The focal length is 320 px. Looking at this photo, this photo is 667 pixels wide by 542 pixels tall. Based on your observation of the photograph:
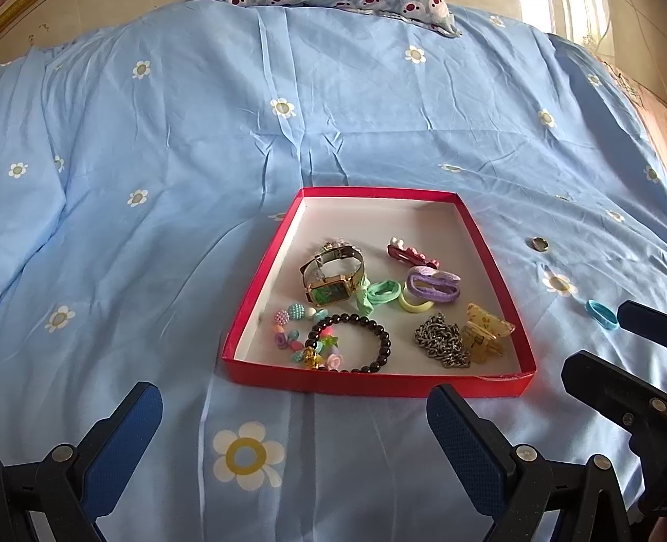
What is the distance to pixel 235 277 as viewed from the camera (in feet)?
0.963

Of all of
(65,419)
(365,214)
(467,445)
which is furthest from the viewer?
(365,214)

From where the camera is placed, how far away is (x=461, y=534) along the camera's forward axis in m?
0.111

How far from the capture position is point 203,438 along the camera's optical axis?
170 millimetres

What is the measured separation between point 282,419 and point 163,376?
10.3 centimetres

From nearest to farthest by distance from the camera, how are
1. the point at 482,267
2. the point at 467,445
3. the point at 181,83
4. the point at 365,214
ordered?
1. the point at 467,445
2. the point at 482,267
3. the point at 365,214
4. the point at 181,83

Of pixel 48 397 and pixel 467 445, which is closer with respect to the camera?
pixel 467 445

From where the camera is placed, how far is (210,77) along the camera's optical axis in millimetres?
502

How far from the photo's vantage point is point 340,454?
0.162m

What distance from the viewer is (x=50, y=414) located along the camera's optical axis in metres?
0.181

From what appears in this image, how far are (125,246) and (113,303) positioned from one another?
0.136 metres

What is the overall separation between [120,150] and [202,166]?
0.212 m

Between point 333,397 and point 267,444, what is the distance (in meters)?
0.053

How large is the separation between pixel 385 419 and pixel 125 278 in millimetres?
341

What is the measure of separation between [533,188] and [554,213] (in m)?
0.071

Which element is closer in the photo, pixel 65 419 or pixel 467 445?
pixel 467 445

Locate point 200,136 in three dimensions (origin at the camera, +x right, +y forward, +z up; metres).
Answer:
(-0.246, 0.533, 0.265)

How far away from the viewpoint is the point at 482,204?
40.1 centimetres

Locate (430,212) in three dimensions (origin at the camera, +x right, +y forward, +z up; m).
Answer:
(0.128, 0.399, 0.077)

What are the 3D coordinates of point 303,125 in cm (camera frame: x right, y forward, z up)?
(-4.9, 54.8, 27.3)

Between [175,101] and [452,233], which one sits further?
[175,101]

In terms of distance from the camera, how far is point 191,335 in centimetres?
23.9

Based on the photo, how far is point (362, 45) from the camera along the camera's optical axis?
0.542m
